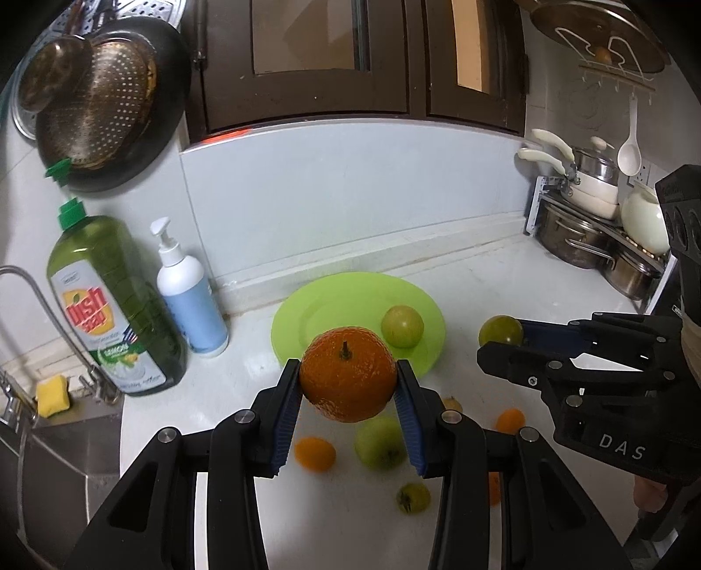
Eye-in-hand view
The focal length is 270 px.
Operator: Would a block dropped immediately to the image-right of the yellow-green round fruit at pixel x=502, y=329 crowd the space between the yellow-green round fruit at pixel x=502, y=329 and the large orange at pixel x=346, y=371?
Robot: no
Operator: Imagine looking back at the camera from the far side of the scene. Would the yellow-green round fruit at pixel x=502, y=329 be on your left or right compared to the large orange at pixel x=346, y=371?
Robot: left
